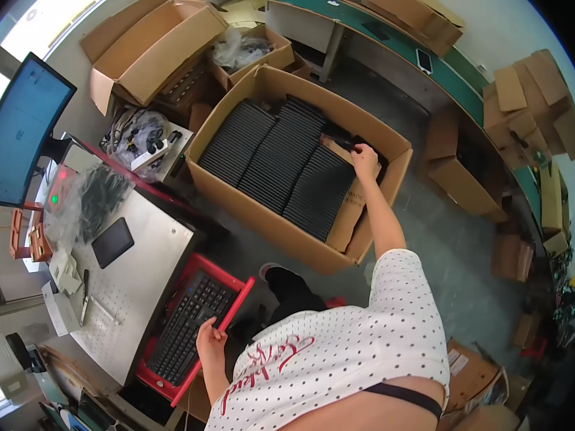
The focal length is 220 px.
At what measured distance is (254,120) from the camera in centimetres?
71.8

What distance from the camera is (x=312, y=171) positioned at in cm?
73.0

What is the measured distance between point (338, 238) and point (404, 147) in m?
0.396

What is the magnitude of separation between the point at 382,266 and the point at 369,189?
199 mm

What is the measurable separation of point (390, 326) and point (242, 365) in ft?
1.130

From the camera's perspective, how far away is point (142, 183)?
0.788m

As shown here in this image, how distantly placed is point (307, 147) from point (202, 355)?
67.4 centimetres

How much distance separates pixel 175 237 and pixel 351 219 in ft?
1.877

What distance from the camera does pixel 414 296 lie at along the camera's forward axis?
0.211 m

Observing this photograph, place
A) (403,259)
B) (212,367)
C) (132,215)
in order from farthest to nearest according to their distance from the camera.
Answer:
(132,215) → (212,367) → (403,259)

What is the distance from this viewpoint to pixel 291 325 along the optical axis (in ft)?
1.245

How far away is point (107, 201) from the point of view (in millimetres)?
444

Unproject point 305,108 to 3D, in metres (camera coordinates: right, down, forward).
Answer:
(0.070, -0.389, 0.734)

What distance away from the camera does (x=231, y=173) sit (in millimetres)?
697

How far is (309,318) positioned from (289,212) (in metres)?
0.388

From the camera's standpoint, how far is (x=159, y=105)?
93.5 cm

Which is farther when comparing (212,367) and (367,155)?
(367,155)

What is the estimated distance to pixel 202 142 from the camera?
0.669 meters

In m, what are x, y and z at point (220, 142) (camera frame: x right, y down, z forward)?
(-0.225, -0.253, 0.703)

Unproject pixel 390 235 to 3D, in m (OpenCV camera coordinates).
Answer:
(0.194, 0.035, 0.381)

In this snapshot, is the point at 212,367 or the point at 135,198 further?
the point at 135,198

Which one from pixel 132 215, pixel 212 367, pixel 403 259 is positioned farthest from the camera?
pixel 132 215

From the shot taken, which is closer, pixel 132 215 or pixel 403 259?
pixel 403 259
